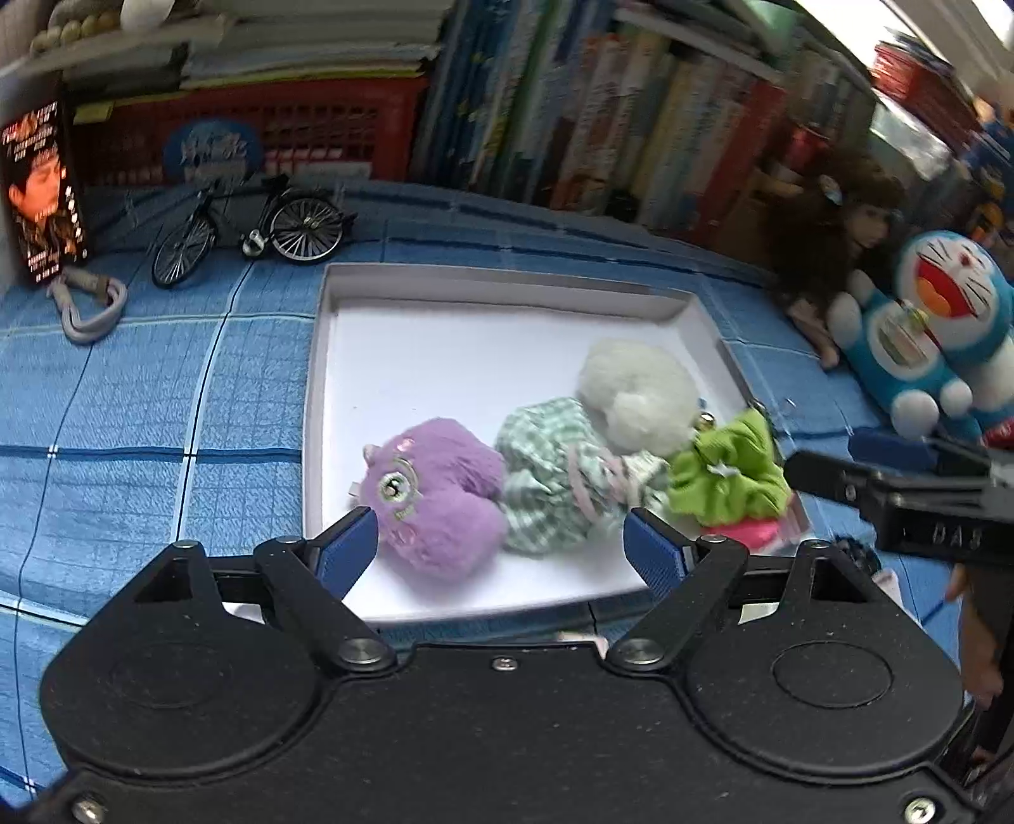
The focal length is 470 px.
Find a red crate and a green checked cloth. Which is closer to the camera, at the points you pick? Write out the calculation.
Red crate: pixel (304, 121), depth ~ 32.9 cm
Green checked cloth: pixel (547, 442), depth ~ 24.8 cm
Compare the depths: 24.8 < 32.9
Closer to the camera: green checked cloth
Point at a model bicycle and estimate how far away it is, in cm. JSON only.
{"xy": [304, 224], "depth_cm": 35.5}
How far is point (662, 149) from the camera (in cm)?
46.3
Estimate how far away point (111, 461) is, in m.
0.206
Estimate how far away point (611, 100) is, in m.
0.406
